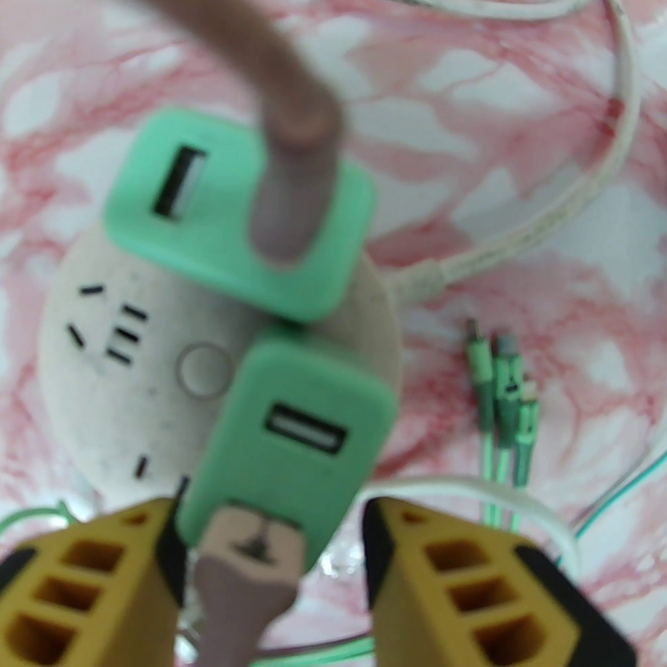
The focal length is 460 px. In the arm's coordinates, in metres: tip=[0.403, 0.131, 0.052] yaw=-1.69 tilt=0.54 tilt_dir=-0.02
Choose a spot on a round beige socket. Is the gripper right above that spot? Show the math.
Round beige socket: at (92, 379)
Going straight down, the gripper lands at: (285, 525)
Gap right in the image ≈ -0.052 m
Gap up in the image ≈ 0.030 m
Image right, in the arm's axes = (cos(yaw), sin(yaw)) = (cos(-1.69), sin(-1.69)) = (-0.119, -0.993)
Image up, in the arm's axes = (-sin(yaw), cos(yaw)) = (0.993, -0.119)
Move = gap right · image right + gap up · image up = -0.052 · (-0.119, -0.993) + 0.030 · (0.993, -0.119) = (0.036, 0.048) m
New position = tip + move = (0.403, 0.131) + (0.036, 0.048) = (0.439, 0.179) m
Length of the move = √(0.036² + 0.048²) = 0.060 m
Lined up (within 0.02 m)? 0.060 ≥ 0.02, so no
